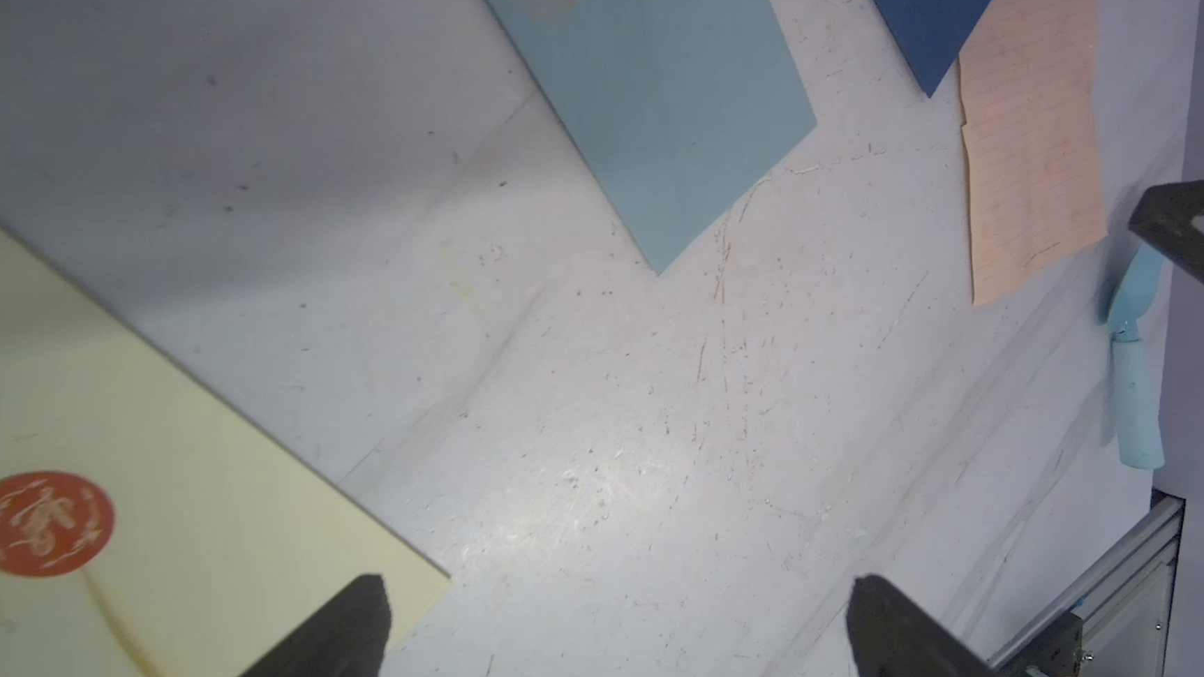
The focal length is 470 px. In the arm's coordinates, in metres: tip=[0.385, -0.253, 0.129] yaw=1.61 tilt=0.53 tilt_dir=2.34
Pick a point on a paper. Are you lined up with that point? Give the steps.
Paper: at (1029, 56)
Spot straight below the gripper: (520, 438)
Error right in the picture ≈ 0.317 m
Error up in the picture ≈ 0.187 m
Picture right, in the arm's axes = (cos(yaw), sin(yaw)) = (cos(1.61), sin(1.61)) = (-0.039, 0.999)
Picture up, in the arm's axes = (-sin(yaw), cos(yaw)) = (-0.999, -0.039)
Move = error right × picture right + error up × picture up = 0.317 × (-0.039, 0.999) + 0.187 × (-0.999, -0.039) = (-0.199, 0.309) m
Target = tip + move = (0.385, -0.253) + (-0.199, 0.309) = (0.186, 0.056) m
Distance to move = √((-0.199)² + 0.309²) = 0.368 m
Lined up (within 0.02 m)? 0.368 ≥ 0.02, so no
